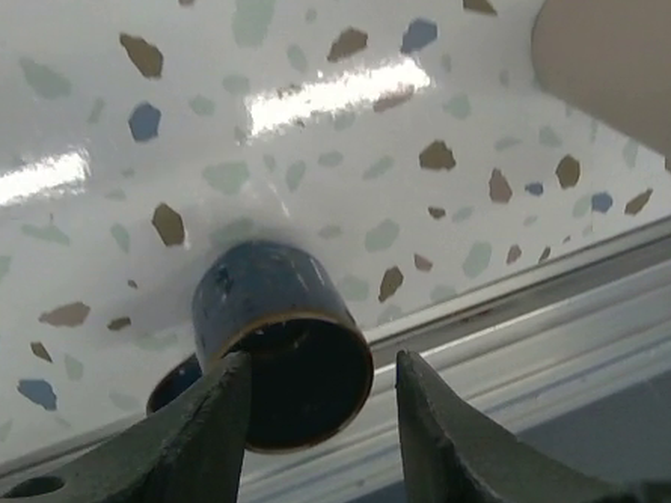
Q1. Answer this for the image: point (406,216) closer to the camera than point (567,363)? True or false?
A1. True

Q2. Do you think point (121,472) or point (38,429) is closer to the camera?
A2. Point (121,472)

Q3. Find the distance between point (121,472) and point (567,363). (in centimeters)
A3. Around 33.7 centimeters

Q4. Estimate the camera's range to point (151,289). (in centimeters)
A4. Around 27.0 centimeters

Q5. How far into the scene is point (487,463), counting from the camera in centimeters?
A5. Around 7.7 centimeters

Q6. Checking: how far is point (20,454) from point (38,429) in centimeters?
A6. Around 1.6 centimeters

